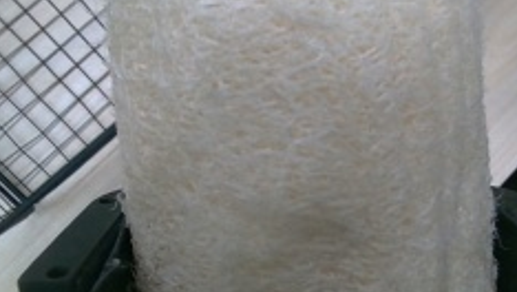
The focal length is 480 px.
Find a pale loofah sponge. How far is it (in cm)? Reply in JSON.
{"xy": [294, 40], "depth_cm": 5.9}
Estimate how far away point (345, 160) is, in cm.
6.3
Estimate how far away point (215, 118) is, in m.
0.063
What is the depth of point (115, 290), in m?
0.076
